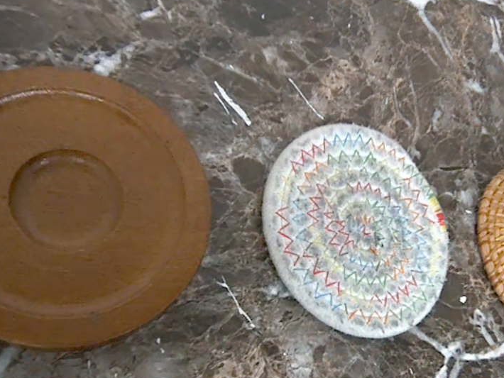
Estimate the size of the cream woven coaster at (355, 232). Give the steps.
Actual span ≈ 10.7 cm
Opposite edges: (312, 129), (400, 334)
Span in the image = √((400 - 312)² + (334 - 129)²) = 223 px
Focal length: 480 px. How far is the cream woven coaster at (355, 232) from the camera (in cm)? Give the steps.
Depth = focal length · actual span / span in the image = 480 · 10.7 / 223 = 23.0 cm
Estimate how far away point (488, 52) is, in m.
0.33
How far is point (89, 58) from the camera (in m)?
0.22
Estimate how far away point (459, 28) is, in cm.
32.8
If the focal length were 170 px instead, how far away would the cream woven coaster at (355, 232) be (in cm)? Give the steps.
Depth = focal length · actual span / span in the image = 170 · 10.7 / 223 = 8.2 cm
